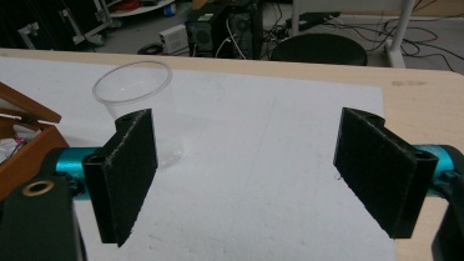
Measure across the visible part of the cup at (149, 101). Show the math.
Actual span ≈ 8.7 cm
Endpoints: (118, 67), (180, 135)
Span in pixels = √((180 - 118)² + (135 - 67)²) = 92 px
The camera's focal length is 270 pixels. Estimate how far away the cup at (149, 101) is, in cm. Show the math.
Depth = focal length · actual span / span in pixels = 270 · 8.7 / 92 = 25.5 cm
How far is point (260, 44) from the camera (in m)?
1.875
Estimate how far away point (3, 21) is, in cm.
102.4
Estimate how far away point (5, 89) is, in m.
0.230
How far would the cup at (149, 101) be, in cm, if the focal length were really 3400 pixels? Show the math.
Depth = focal length · actual span / span in pixels = 3400 · 8.7 / 92 = 321.5 cm
